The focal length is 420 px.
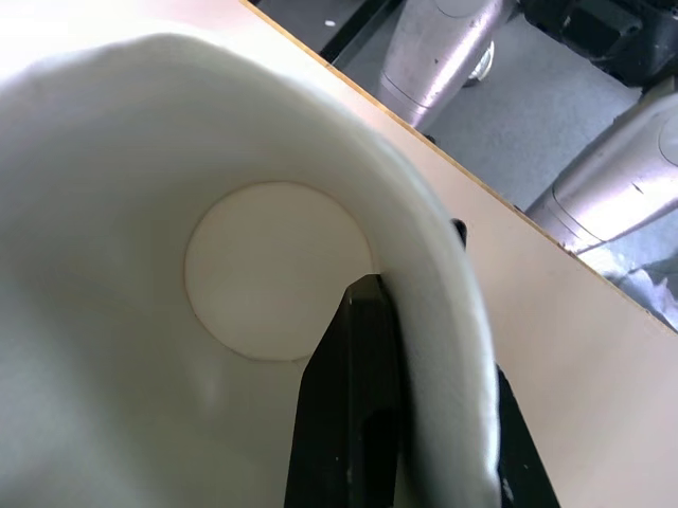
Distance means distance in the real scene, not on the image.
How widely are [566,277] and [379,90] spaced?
325 millimetres

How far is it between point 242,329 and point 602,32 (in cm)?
35.2

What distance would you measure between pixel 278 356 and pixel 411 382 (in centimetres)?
6.1

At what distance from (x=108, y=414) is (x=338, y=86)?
0.227m

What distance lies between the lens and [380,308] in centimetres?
7.2

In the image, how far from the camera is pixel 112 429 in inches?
3.59

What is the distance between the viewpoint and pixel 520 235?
0.240 m

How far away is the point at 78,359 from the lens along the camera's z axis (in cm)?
9.0

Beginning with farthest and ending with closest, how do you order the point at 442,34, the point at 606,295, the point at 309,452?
the point at 442,34 → the point at 606,295 → the point at 309,452

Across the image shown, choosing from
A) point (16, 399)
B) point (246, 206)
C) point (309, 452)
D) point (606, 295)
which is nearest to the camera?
point (309, 452)

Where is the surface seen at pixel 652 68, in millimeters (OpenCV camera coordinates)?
(238, -143, 311)

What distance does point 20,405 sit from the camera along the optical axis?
8.1 centimetres

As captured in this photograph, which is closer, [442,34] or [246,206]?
[246,206]

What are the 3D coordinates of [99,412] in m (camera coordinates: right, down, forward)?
(-0.053, 0.035, 0.090)

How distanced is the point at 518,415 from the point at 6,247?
0.298ft

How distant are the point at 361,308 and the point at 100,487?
69 millimetres

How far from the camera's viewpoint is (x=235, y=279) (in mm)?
116

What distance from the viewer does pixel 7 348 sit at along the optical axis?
8.0cm

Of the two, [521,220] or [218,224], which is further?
[521,220]

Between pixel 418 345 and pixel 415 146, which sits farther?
pixel 415 146

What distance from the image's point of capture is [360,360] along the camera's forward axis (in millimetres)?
62

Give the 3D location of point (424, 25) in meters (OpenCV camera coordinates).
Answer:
(0.078, -0.209, 0.374)

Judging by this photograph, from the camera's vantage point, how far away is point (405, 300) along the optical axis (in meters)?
0.068
